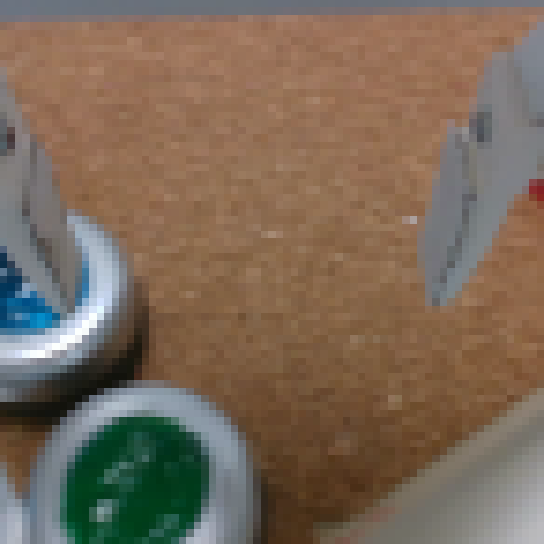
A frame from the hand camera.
camera distance: point (x=309, y=443) less than point (x=93, y=152)? (yes/no)
=> Yes.
What depth would a depth sensor at the camera report for the green button at (x=145, y=480)? Round it.
=> 0.22 m.
What is the distance between the camera and the blue light at (x=11, y=279)? Round it.
=> 0.25 m.
How far does point (x=85, y=122) lie from the point of view of this shot? Round it.
=> 0.35 m.
How far do you reckon the blue light at (x=11, y=279) is from the green button at (x=145, y=480)? Round it.
=> 0.08 m.
which one closer to camera, point (x=212, y=286) or point (x=167, y=115)?
=> Point (x=212, y=286).
Between point (x=93, y=152) and point (x=85, y=122), what's the distance? Round it.
=> 0.02 m.
